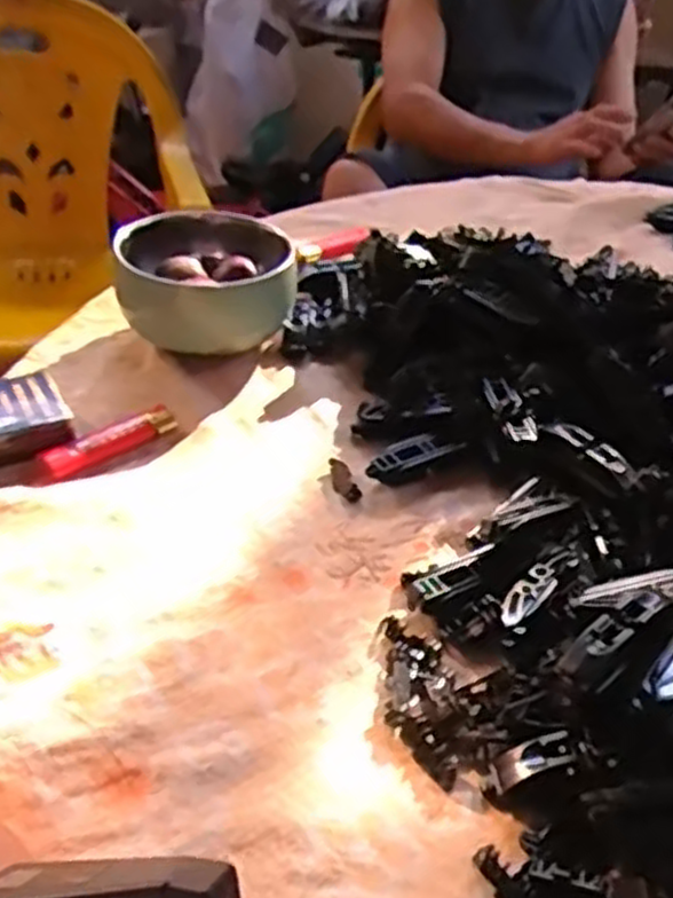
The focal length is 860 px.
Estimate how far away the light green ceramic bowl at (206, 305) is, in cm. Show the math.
Endpoints: (112, 282), (298, 282)
True size: about 13.1 cm
Size in pixels = 298 - 112 = 186 px
Distance from the camera = focal length * true size / size in pixels = 860 * 13.1 / 186 = 60.6 cm
